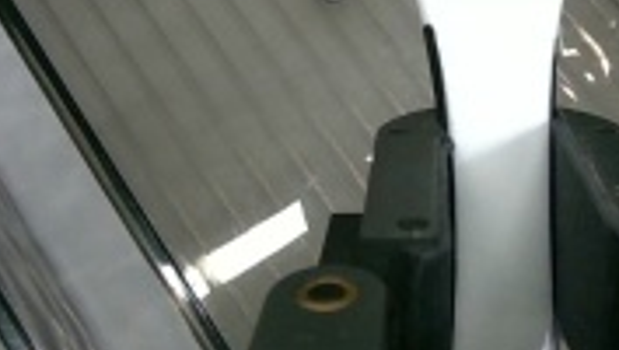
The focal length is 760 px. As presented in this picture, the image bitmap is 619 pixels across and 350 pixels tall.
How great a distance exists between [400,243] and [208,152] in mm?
132

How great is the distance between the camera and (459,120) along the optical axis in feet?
0.274

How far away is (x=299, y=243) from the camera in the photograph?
0.625 ft

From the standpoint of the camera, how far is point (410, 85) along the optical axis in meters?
0.207

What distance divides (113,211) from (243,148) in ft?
0.112

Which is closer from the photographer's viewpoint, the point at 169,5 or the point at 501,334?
the point at 501,334

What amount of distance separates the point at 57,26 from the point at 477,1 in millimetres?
152

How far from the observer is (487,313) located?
0.271 feet

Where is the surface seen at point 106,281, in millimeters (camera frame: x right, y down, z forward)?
(-46, 24, 188)

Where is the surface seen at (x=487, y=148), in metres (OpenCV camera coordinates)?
(0.020, -0.003, 0.084)

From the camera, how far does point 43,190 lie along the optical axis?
194 millimetres

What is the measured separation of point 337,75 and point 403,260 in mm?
141

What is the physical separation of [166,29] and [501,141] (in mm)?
143

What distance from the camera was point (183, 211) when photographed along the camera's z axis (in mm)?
193

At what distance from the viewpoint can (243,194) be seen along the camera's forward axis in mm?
195

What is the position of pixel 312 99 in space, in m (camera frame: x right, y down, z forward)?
(0.002, -0.020, 0.204)

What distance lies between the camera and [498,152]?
3.31 inches

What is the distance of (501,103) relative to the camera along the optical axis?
3.29 inches

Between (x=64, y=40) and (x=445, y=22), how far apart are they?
14.7 cm
